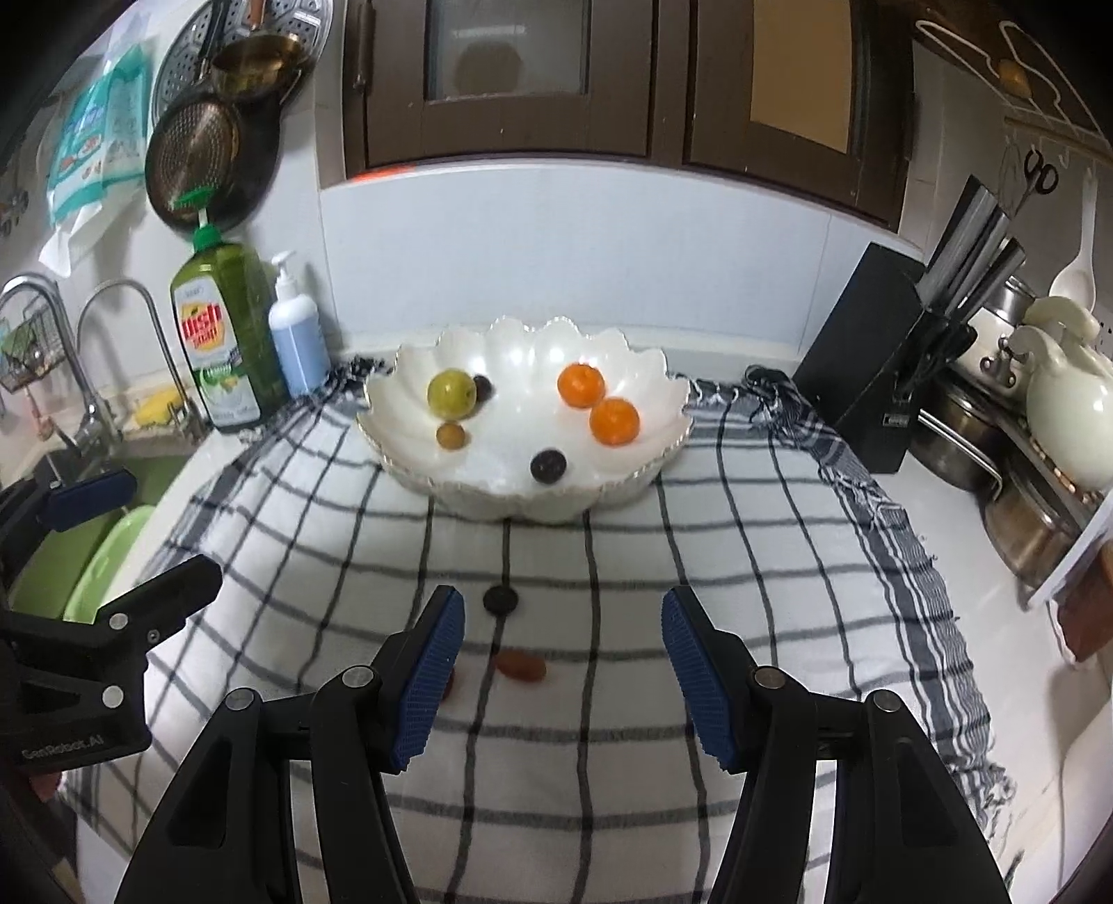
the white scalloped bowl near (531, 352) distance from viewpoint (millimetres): 461
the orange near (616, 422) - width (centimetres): 4.5
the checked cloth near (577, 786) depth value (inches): 7.2
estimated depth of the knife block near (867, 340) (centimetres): 33.6
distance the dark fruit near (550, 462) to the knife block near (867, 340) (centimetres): 34.2
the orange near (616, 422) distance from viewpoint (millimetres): 374
